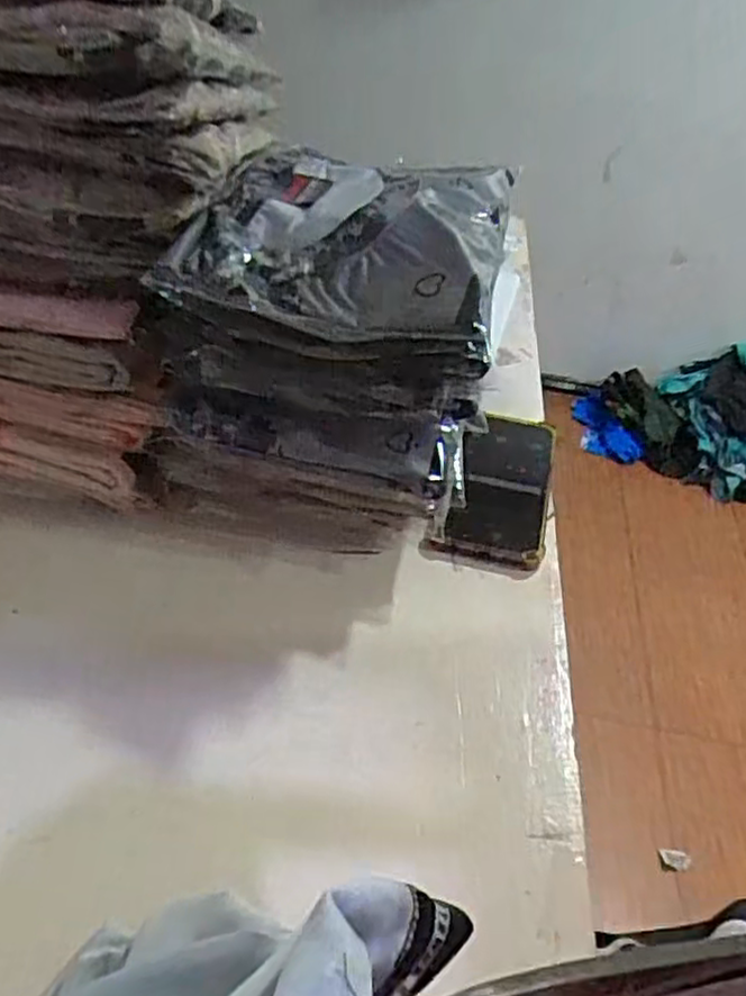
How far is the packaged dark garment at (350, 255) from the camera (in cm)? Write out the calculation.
Opposite edges: (142, 276), (490, 311)
True size ≈ 22.0 cm
Size in pixels = √((490 - 142)² + (311 - 276)²) = 350 px
Focal length ≈ 780 px
Depth = focal length × true size / size in pixels = 780 × 22.0 / 350 = 49.0 cm
